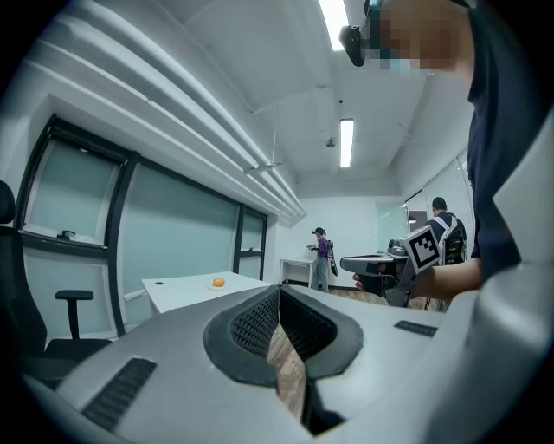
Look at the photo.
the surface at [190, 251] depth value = 1.45m.
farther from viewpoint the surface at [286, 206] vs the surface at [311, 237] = The surface at [311, 237].
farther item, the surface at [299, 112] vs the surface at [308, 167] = The surface at [308, 167].
